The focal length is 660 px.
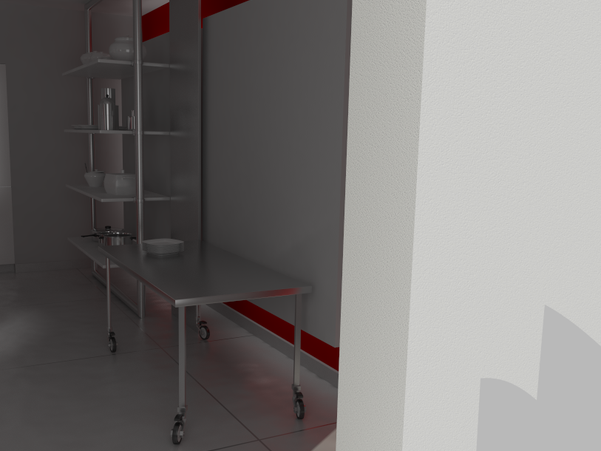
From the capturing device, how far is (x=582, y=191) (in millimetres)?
1833

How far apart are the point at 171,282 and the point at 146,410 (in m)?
0.70

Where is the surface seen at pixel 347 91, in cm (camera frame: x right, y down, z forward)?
(22, -62, 306)

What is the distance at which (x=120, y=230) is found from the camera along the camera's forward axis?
20.1ft

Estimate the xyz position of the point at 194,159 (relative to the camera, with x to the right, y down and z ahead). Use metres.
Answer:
(-0.74, -0.46, 4.59)

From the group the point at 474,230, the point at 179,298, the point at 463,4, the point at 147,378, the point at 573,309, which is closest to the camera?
the point at 463,4

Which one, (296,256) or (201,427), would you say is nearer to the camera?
(201,427)

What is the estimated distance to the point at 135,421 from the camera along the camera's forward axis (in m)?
3.24

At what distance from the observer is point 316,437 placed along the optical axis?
312 centimetres

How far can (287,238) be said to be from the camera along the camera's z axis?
3.60 m

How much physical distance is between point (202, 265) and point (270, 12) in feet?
4.79

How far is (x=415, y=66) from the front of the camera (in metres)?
1.53

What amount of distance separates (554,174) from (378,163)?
0.49 m

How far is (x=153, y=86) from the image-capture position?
556 cm

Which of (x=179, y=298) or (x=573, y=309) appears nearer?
(x=573, y=309)

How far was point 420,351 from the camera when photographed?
1617 millimetres

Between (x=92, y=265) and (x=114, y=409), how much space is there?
3.34m

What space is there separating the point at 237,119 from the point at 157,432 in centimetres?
194

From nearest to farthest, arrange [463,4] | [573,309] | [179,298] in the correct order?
1. [463,4]
2. [573,309]
3. [179,298]

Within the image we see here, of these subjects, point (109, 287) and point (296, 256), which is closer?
point (296, 256)

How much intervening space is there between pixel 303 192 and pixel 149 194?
2342mm

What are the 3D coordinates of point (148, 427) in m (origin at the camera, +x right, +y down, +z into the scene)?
(-0.74, 0.99, 3.17)

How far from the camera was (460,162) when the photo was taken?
62.9 inches
